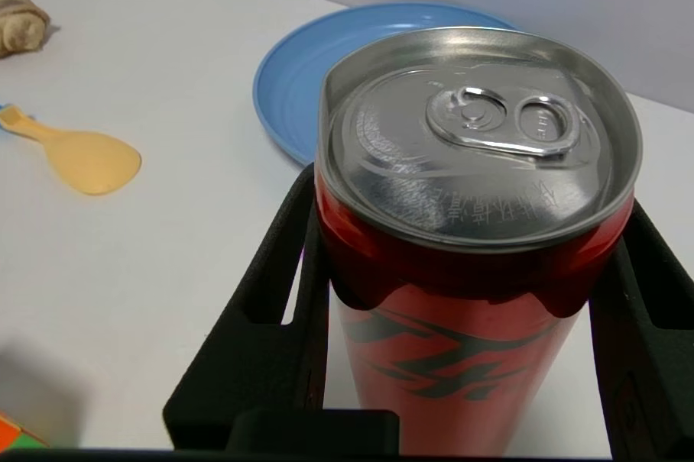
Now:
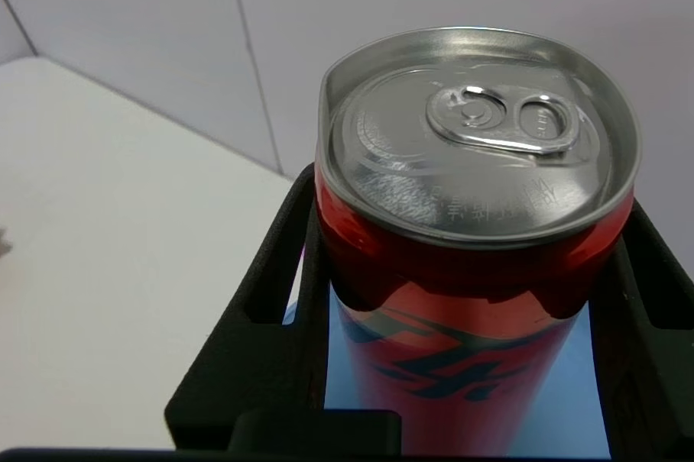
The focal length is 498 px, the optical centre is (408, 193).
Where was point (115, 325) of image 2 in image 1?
[155, 73]
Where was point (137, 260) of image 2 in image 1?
[163, 40]
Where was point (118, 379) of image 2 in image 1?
[166, 98]
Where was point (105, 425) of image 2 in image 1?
[162, 119]
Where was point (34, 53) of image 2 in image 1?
out of view
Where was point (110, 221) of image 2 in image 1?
[134, 18]
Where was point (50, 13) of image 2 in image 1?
out of view
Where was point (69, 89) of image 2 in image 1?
out of view
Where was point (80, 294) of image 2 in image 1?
[122, 58]
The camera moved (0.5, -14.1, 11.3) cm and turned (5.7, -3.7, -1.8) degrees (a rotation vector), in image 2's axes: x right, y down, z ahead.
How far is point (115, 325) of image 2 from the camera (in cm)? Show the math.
Same point in image 1: (155, 73)
Lens distortion: small
Without the rotation = (155, 73) rotated by (-5.7, 3.7, 1.8) degrees = (201, 120)
Disparity in y = 120 − 325 = -205 px
Pixels from centre = 120 − 193 = -73 px
Depth = (focal length × move down − pixels from centre × move ahead) ÷ disparity = (498 × (-14.1) − (-73) × 11.3) ÷ (-205) = (-7021.8 − (-824.9)) ÷ (-205) = -6196.9 ÷ (-205) = 30.2 cm
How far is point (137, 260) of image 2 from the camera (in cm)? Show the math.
Same point in image 1: (163, 40)
Lens distortion: small
Without the rotation = (163, 40) rotated by (-5.7, 3.7, 1.8) degrees = (211, 90)
Disparity in y = 90 − 260 = -170 px
Pixels from centre = 90 − 193 = -103 px
Depth = (focal length × move down − pixels from centre × move ahead) ÷ disparity = (498 × (-14.1) − (-103) × 11.3) ÷ (-170) = (-7021.8 − (-1163.9)) ÷ (-170) = -5857.9 ÷ (-170) = 34.5 cm
